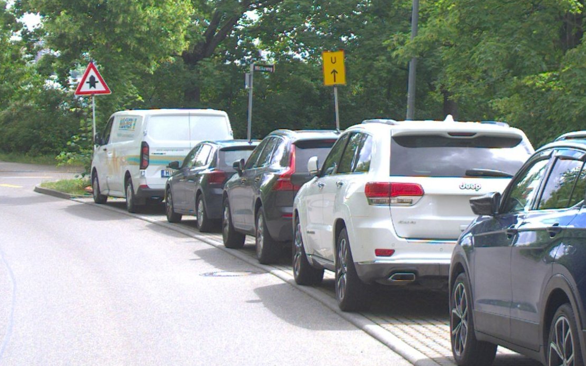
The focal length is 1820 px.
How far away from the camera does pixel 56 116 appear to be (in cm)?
5944

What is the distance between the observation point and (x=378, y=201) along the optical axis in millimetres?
15795

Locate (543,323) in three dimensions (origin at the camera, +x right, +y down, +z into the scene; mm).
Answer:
(1427, 797, 10380)

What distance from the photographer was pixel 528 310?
10757 millimetres

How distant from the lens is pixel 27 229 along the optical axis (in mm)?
31620

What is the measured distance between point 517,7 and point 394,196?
12.1 meters

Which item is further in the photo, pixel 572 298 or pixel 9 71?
pixel 9 71

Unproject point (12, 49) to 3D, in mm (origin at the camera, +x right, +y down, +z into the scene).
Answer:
(-9272, -4411, 60050)

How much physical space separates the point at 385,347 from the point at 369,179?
103 inches

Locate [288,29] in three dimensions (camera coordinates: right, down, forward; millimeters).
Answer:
(-139, -5089, 60607)

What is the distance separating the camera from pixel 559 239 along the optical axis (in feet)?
33.1

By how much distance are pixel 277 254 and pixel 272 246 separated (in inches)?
5.0

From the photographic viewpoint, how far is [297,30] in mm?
60134

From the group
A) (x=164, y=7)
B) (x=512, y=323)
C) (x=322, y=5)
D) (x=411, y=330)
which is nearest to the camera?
(x=512, y=323)

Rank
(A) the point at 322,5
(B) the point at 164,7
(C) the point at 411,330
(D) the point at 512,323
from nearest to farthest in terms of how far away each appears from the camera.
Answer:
(D) the point at 512,323 < (C) the point at 411,330 < (B) the point at 164,7 < (A) the point at 322,5

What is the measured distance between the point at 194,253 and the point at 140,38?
645 inches

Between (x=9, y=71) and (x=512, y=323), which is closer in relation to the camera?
(x=512, y=323)

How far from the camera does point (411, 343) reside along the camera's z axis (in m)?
14.2

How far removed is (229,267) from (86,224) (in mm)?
10201

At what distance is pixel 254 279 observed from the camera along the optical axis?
21.0 meters

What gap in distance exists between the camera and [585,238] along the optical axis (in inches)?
388

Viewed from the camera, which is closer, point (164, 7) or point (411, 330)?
point (411, 330)

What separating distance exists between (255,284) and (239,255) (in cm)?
445
